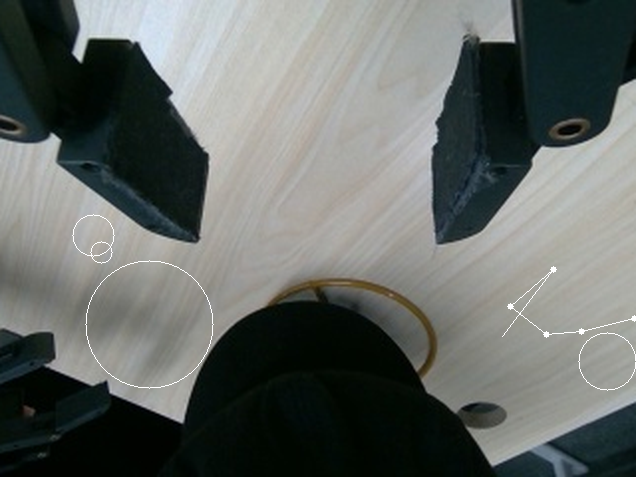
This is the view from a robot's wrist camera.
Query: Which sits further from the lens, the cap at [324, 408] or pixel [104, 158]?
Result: The cap at [324, 408], by depth.
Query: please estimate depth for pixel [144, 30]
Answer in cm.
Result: About 25.3 cm.
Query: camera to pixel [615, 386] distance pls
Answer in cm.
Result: Roughly 37.1 cm from the viewpoint.
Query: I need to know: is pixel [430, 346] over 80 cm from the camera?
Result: No.
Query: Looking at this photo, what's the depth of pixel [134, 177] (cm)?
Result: Estimated at 8.0 cm.
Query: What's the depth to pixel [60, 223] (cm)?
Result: 35.9 cm, roughly.
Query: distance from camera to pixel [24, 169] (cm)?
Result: Pixel [24, 169] sits about 33.1 cm away.
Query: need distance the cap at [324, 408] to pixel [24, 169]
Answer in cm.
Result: The distance is about 27.8 cm.
